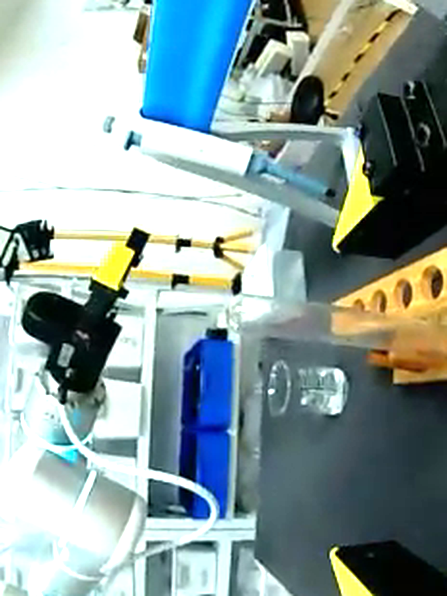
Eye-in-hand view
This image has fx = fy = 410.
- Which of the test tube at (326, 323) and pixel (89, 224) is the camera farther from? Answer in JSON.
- {"value": "pixel (89, 224)"}
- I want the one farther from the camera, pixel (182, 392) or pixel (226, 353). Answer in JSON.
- {"value": "pixel (182, 392)"}
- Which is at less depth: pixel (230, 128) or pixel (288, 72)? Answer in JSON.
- {"value": "pixel (230, 128)"}
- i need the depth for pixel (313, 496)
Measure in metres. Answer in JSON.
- {"value_m": 0.50}
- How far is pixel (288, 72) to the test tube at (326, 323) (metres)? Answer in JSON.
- {"value_m": 3.02}
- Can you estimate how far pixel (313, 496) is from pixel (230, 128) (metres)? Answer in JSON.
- {"value_m": 0.48}
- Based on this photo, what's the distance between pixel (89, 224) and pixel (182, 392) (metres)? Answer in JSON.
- {"value_m": 1.24}
